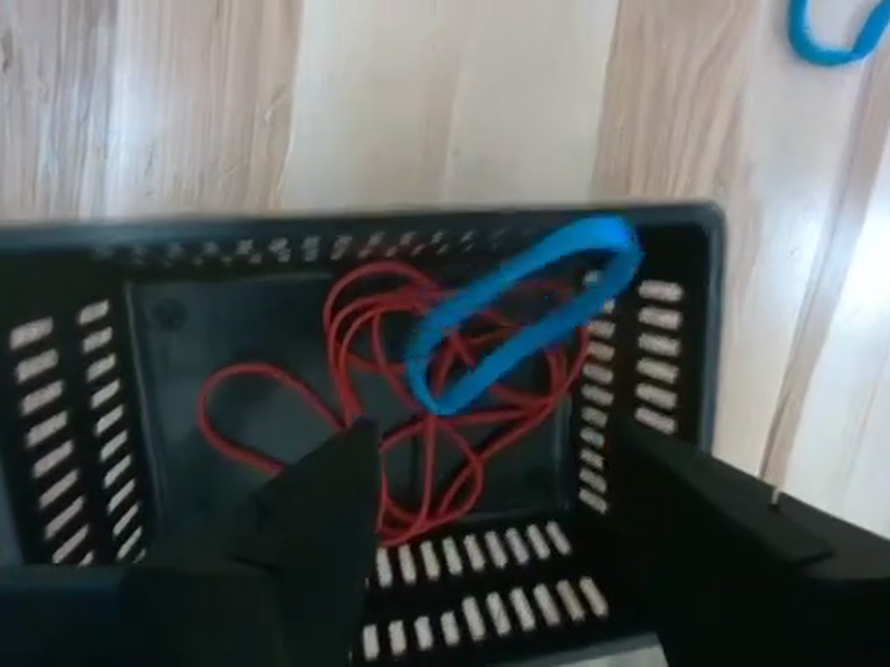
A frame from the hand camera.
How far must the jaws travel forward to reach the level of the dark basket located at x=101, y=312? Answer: 4.4 cm
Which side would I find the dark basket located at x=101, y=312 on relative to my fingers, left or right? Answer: Left
